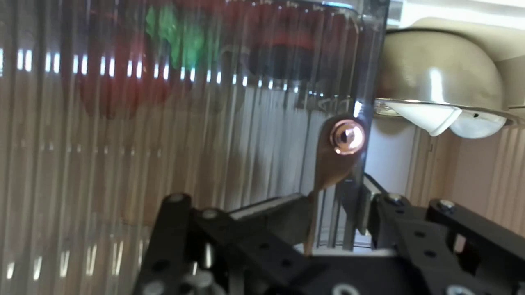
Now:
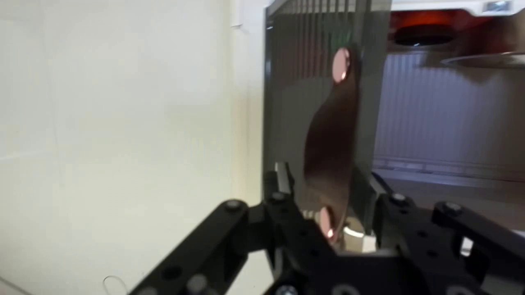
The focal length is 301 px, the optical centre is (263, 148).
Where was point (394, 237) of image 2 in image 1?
on the gripper
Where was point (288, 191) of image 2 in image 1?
on the gripper
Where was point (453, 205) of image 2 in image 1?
on the gripper
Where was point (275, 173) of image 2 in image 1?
on the gripper
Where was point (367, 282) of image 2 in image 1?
on the gripper
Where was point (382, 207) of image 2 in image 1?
on the gripper
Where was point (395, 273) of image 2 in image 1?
on the gripper
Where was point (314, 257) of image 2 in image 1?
on the gripper
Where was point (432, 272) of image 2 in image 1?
on the gripper
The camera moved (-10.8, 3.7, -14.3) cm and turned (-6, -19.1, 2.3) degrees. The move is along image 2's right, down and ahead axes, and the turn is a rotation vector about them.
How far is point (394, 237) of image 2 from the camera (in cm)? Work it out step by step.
Match in image 1: it moves with the camera, so can't triangulate
Depth by eye ≈ 11.1 cm
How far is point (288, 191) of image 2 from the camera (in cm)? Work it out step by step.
Match in image 1: it moves with the camera, so can't triangulate
Depth by eye ≈ 13.5 cm
